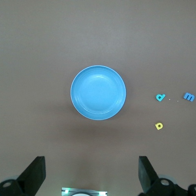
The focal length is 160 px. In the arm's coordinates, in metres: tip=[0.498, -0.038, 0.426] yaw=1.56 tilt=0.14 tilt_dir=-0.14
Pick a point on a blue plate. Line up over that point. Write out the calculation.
Blue plate: pixel (98, 92)
Where the gripper would land: (101, 90)
Gap right in the picture ≈ -0.013 m
Gap up in the picture ≈ -0.006 m
Picture right, in the arm's axes = (cos(yaw), sin(yaw)) = (cos(1.56), sin(1.56)) = (0.011, 1.000)
Picture up, in the arm's axes = (-sin(yaw), cos(yaw)) = (-1.000, 0.011)
Move = gap right × picture right + gap up × picture up = -0.013 × (0.011, 1.000) + (-0.006) × (-1.000, 0.011) = (0.006, -0.013) m
Target = tip + move = (0.498, -0.038) + (0.006, -0.013) = (0.504, -0.051) m
Distance to move = √(0.006² + (-0.013)²) = 0.014 m
Already lined up (within 0.02 m)? 0.014 < 0.02, so yes
